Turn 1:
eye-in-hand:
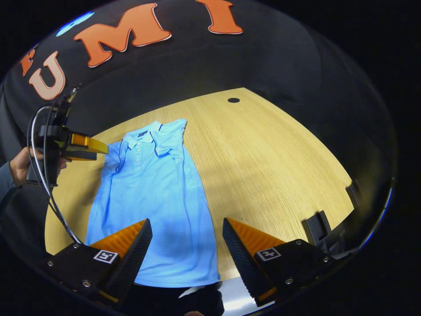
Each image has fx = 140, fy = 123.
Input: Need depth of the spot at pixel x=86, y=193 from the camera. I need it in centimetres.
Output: ~30.2 cm
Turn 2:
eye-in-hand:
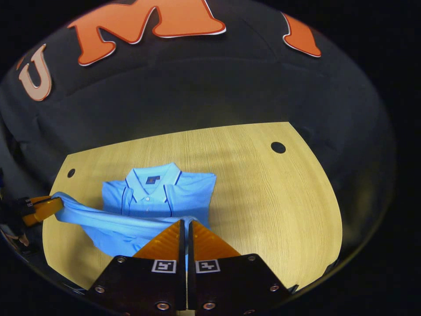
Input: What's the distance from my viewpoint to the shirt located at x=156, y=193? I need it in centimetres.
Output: ~32.5 cm
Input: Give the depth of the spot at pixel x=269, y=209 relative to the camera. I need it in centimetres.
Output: ~29.9 cm
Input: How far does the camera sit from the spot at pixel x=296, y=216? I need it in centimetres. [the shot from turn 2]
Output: ~27.7 cm
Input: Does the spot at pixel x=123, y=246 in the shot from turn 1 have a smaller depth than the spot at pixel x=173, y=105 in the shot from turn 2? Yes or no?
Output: yes
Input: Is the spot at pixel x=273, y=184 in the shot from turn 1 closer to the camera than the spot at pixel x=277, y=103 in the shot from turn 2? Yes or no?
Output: yes
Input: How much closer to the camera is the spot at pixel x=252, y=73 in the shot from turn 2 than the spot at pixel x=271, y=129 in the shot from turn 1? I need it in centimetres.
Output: 11.2 cm
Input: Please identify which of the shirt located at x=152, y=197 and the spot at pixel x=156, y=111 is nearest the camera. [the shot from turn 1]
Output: the shirt located at x=152, y=197
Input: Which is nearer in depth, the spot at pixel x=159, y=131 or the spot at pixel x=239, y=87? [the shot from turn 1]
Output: the spot at pixel x=159, y=131
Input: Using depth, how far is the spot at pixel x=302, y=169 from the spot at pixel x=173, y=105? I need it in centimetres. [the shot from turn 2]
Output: ~44.6 cm
